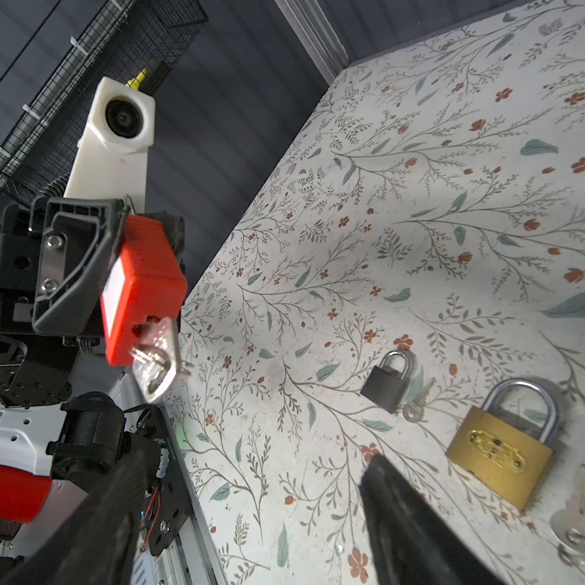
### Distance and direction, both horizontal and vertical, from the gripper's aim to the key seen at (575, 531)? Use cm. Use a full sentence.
The lateral and vertical move bringing the gripper in line with the key seen at (575, 531) is 18.1 cm to the right and 10.9 cm down.

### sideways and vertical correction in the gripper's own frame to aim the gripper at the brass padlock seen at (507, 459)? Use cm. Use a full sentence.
To line the gripper up with the brass padlock seen at (507, 459) in its own frame, it should move 16.0 cm to the right and 9.6 cm down.

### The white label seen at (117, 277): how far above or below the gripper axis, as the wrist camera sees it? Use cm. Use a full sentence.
Seen from the wrist camera, the white label seen at (117, 277) sits off the gripper axis vertically, at 3.5 cm up.

